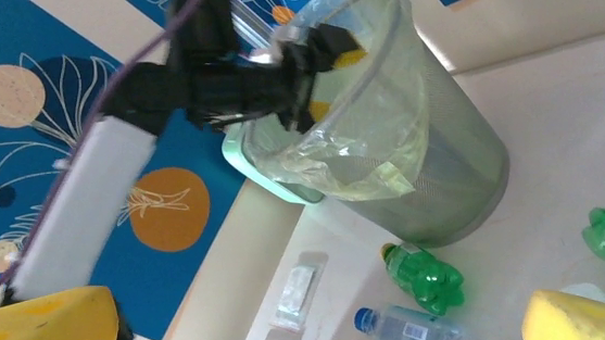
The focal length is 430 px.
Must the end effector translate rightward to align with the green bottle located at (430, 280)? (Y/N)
Y

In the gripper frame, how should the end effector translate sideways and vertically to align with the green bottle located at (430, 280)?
right 133 mm, down 285 mm

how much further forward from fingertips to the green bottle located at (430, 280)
~316 mm

